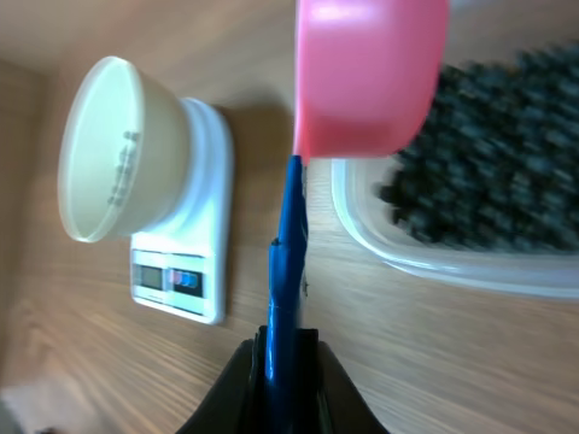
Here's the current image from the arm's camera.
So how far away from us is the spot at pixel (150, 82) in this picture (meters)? 0.322 m
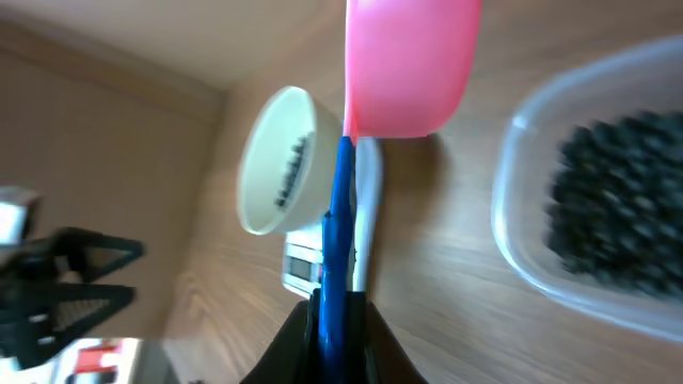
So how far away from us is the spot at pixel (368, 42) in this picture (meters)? 0.100 m
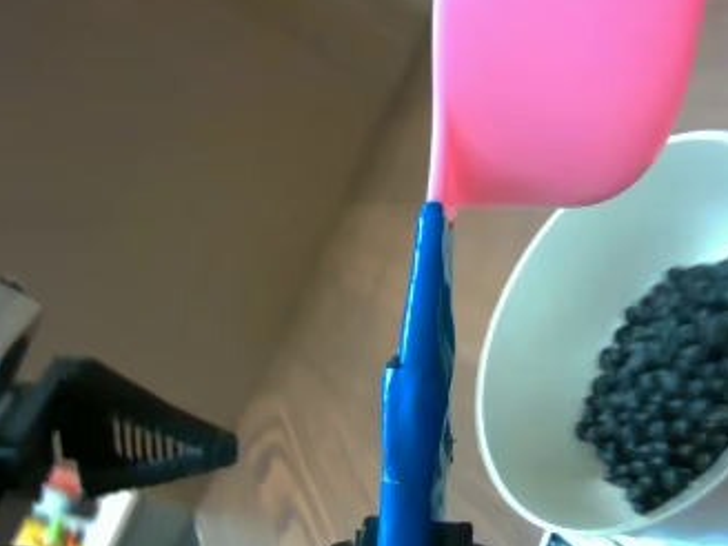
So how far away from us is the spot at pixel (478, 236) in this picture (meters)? 0.627 m
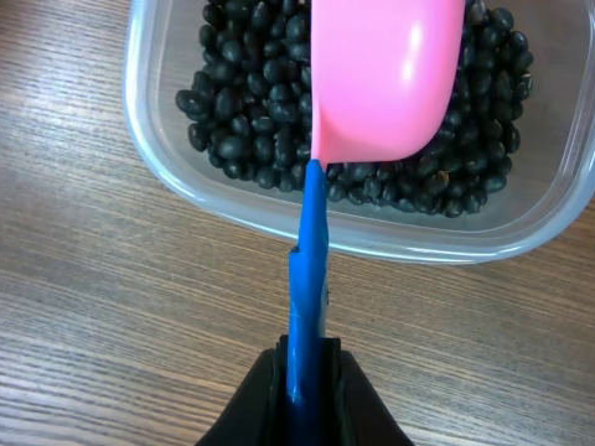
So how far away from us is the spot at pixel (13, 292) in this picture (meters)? 0.222 m
